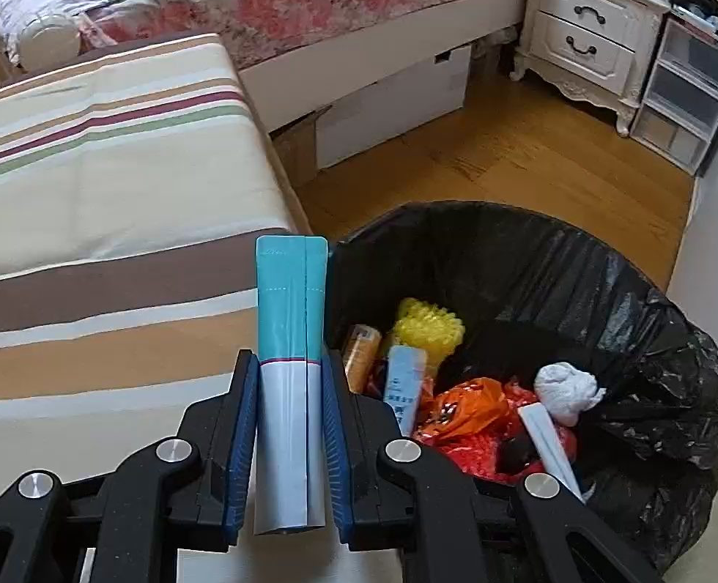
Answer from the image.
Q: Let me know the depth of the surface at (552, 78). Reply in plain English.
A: The scene depth at the surface at (552, 78) is 151.9 cm.
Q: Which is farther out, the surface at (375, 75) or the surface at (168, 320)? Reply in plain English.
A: When the surface at (375, 75) and the surface at (168, 320) are compared by camera distance, the farther is the surface at (375, 75).
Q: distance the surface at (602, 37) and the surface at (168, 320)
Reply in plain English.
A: A string stretched from the surface at (602, 37) to the surface at (168, 320) would measure 173.0 cm.
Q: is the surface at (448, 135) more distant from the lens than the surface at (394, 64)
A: yes
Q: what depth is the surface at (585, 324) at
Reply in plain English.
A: Relative to the camera, the surface at (585, 324) sits at a depth of 28.7 cm.
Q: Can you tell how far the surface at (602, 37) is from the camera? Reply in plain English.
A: Looking through the camera, the surface at (602, 37) is about 126.8 cm away.
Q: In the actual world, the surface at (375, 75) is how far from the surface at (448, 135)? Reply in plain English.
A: Going straight from the surface at (375, 75) to the surface at (448, 135) covers 38.8 cm.
